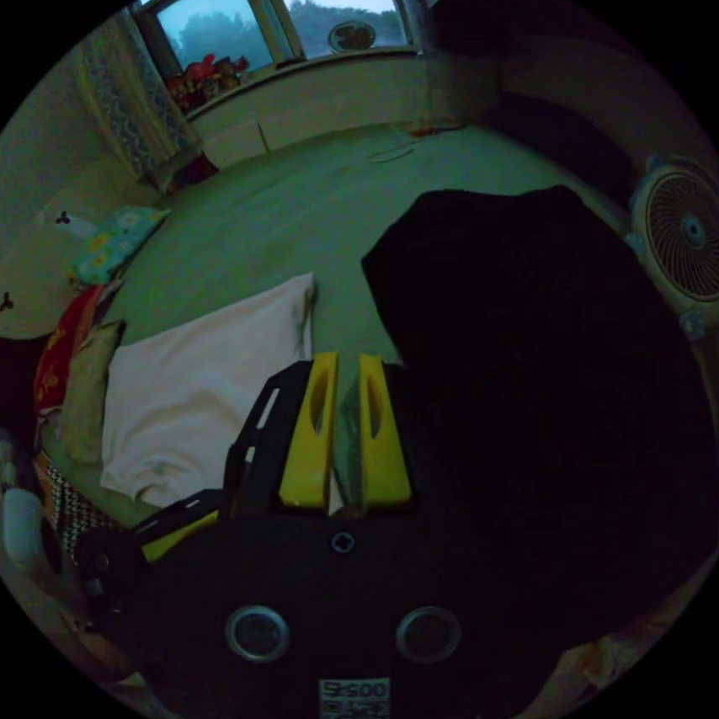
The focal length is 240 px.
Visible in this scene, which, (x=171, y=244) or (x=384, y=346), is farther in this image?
(x=171, y=244)

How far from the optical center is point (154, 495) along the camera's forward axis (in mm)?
317

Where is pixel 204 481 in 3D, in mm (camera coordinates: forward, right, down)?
(315, -259, 204)

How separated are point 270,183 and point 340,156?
1.125 feet

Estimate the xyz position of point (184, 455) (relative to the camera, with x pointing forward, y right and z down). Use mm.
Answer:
(342, -319, 175)

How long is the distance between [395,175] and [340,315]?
1.972 feet

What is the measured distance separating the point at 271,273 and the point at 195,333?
22.4 cm

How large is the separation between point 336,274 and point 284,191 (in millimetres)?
609

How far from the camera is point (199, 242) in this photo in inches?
28.60

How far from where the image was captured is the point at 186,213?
1.037 metres

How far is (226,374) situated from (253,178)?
1.216 metres

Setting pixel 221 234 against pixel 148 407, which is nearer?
pixel 148 407

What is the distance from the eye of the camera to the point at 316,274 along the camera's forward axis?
1.543 feet

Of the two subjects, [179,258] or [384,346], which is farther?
[179,258]

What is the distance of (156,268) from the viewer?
763 mm

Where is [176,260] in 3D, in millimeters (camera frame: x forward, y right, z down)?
(719, -711, -393)

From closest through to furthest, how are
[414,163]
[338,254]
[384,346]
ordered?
[384,346] < [338,254] < [414,163]

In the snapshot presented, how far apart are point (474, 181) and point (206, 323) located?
84.7cm

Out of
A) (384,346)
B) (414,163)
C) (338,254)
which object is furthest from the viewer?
(414,163)

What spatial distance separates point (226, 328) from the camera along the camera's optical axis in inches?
17.47

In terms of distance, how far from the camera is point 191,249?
72.2cm

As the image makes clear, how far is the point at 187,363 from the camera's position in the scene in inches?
17.01

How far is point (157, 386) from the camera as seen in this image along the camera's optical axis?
1.399 ft
